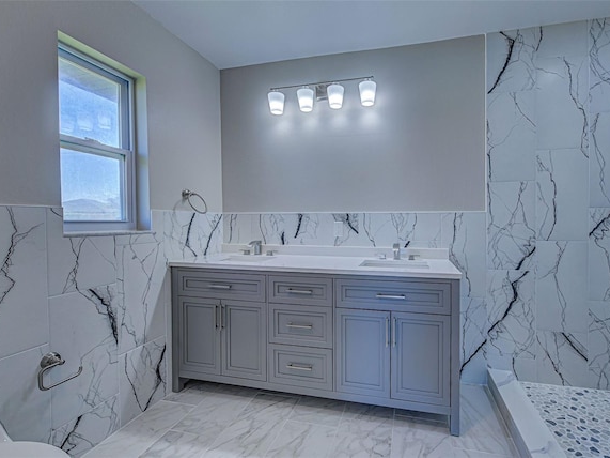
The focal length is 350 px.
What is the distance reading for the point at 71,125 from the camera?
1823mm

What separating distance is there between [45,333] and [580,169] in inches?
125

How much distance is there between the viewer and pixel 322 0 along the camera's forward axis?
6.83 feet

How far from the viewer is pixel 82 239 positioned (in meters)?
1.75

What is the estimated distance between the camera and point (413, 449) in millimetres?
1815

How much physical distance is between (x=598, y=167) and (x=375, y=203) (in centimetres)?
143

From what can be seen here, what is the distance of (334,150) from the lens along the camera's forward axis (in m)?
2.75

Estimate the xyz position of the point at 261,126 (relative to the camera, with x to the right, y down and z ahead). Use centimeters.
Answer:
(-36, -84, 292)

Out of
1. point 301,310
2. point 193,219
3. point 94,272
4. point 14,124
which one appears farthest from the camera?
point 193,219

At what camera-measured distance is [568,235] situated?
2.39m

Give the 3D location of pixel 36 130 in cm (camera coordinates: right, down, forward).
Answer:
(-117, -43, 153)

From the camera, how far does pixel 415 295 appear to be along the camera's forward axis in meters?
1.99

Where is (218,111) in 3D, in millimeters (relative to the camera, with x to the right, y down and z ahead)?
(-732, -988, 2986)

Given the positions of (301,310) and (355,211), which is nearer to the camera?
(301,310)

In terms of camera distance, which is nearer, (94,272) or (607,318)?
(94,272)

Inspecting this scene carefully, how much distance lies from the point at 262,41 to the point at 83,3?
1.13m

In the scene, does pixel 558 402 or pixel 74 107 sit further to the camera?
pixel 558 402

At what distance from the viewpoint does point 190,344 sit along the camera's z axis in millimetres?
2382

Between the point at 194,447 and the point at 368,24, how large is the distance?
8.84 feet

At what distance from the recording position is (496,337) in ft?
8.23

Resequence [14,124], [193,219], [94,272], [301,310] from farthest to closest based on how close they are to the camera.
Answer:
[193,219] > [301,310] > [94,272] > [14,124]

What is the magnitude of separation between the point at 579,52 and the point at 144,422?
357cm

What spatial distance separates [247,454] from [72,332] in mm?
1047
